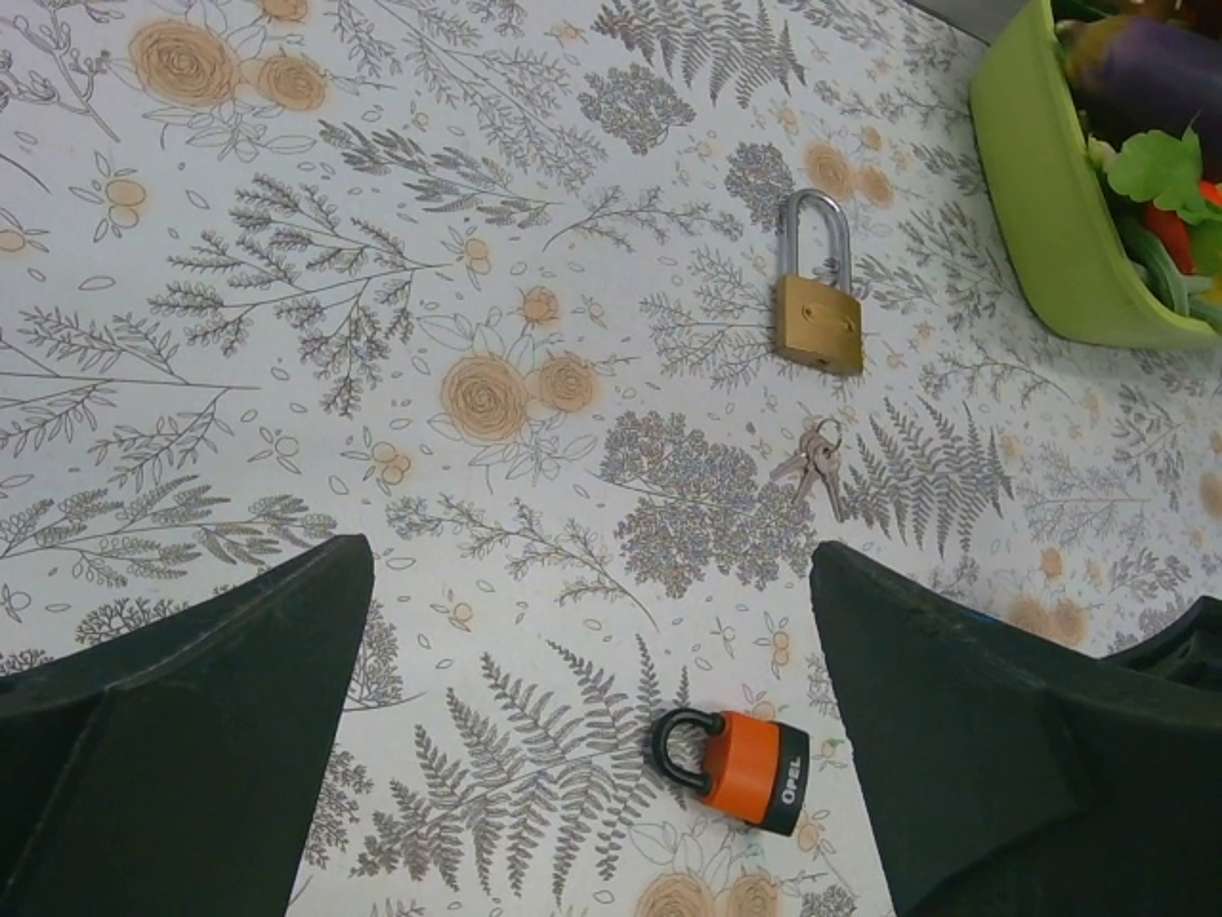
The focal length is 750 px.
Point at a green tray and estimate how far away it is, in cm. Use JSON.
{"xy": [1079, 281], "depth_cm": 48.6}
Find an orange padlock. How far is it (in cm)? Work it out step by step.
Position in the image: (753, 774)
Edges: (652, 746), (804, 784)
Apparent size = √((804 − 652)² + (784 − 746)²) = 157 px
Actual size ≈ 7.1 cm
Depth = focal length × actual size / apparent size = 750 × 7.1 / 157 = 33.9 cm
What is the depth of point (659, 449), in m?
0.36
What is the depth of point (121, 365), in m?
0.27
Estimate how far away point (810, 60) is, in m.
0.49
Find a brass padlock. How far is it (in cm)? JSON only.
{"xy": [816, 314], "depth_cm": 41.3}
